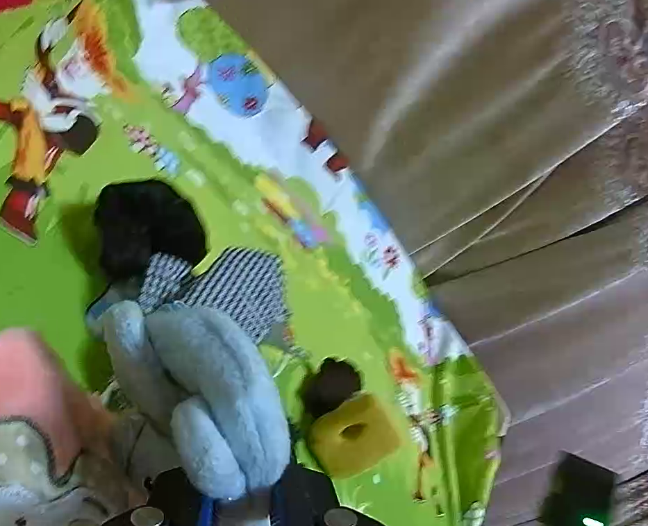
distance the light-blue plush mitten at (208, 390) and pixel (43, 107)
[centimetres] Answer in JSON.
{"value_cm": 26.5}
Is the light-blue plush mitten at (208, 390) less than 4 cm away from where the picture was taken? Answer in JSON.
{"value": false}
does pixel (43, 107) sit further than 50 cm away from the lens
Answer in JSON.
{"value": false}
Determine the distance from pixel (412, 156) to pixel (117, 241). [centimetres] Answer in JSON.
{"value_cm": 53.1}
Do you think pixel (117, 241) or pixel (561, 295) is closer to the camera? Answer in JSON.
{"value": "pixel (117, 241)"}
